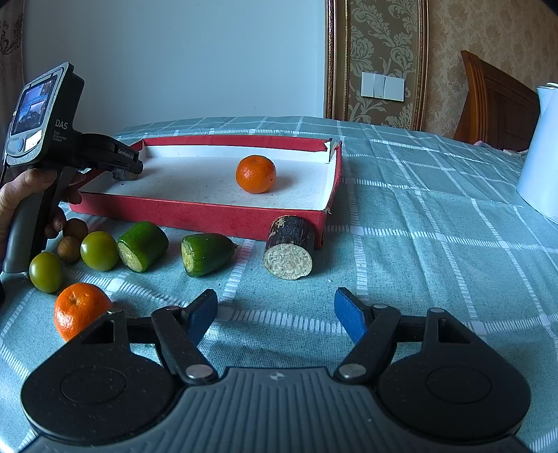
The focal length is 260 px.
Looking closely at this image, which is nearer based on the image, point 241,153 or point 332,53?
point 241,153

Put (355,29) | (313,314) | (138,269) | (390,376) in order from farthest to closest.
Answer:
1. (355,29)
2. (138,269)
3. (313,314)
4. (390,376)

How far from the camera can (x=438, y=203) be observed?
27.6cm

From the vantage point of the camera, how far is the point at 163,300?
16.4 cm

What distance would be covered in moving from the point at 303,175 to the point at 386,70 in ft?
2.39

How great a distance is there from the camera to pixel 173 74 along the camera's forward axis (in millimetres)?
745

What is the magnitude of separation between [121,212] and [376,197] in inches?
10.93

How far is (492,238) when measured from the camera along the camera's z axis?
0.22 meters

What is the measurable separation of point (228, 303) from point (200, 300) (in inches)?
2.11

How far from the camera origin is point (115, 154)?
8.97 inches

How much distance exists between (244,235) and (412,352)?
6.13 inches

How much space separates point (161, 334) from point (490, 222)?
34.9 centimetres

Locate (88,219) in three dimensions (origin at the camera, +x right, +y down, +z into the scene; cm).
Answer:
(-22.2, -1.5, 25.1)

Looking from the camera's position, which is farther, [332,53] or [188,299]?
[332,53]

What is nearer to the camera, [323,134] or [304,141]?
[304,141]

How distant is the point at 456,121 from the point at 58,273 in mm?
1340

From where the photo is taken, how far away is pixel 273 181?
10.95 inches

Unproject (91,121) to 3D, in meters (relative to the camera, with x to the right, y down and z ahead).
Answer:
(-0.743, -0.445, 0.782)

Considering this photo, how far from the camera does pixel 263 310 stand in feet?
0.53

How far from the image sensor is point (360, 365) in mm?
58

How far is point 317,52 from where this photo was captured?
0.74 metres

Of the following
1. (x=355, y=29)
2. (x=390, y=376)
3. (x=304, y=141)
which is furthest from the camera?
(x=355, y=29)

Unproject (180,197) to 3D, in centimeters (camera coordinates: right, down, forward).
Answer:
(-10.8, -3.9, 27.9)
